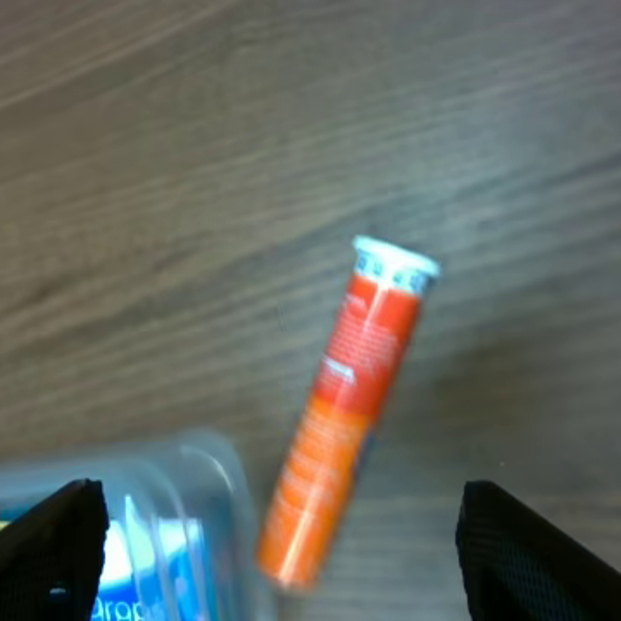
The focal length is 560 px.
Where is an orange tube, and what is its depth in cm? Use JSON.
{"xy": [394, 276], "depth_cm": 19.7}
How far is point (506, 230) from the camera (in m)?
0.214
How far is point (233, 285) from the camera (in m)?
0.249
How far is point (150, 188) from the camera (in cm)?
26.2
